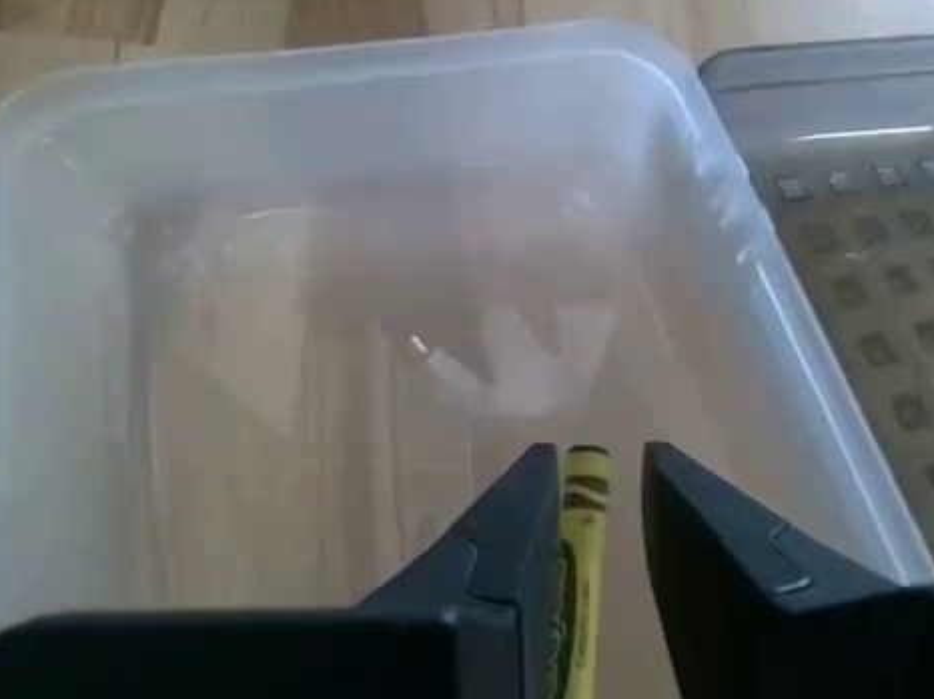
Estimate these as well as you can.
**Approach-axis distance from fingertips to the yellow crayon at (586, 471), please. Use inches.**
0.6 in.

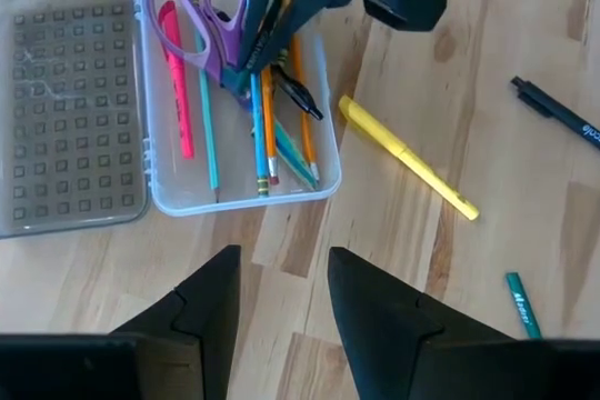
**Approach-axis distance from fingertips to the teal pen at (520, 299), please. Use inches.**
5.0 in.

